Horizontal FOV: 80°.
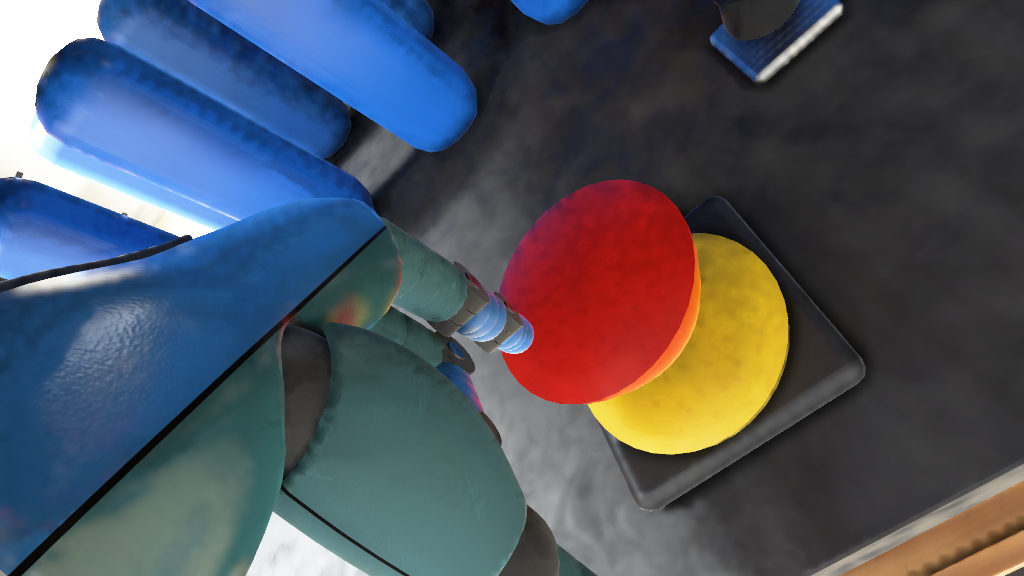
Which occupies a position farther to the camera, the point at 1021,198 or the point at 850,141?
the point at 850,141

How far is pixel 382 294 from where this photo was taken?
11.6 cm

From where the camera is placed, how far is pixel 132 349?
6.3 cm

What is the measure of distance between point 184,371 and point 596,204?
0.742ft

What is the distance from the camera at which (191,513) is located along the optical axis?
61 mm

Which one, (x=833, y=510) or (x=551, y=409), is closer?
(x=833, y=510)

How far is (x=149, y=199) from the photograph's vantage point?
2.244 feet

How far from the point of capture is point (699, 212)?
0.347m

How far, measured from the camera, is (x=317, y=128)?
0.683 m

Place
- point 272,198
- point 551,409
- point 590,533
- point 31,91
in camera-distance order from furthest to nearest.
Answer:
point 31,91 > point 272,198 > point 551,409 > point 590,533

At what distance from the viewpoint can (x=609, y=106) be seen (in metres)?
0.452

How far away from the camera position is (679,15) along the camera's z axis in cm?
43.7

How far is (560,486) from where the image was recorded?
0.368 m

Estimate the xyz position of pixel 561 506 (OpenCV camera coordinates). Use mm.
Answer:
(29, 128, 363)

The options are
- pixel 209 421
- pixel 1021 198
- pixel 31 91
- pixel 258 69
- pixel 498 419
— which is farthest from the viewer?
pixel 31 91

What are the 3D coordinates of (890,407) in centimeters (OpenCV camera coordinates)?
(16.5, 5.2, 26.9)

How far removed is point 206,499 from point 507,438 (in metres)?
0.355

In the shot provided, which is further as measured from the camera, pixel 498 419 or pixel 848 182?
pixel 498 419

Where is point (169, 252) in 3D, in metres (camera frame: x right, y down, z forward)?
(-0.049, -0.005, 0.088)

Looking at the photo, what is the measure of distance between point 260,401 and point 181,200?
0.719 metres

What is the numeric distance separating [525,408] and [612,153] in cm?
18.7

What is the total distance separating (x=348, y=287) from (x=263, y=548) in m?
0.541

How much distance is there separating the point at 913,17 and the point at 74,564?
0.402m
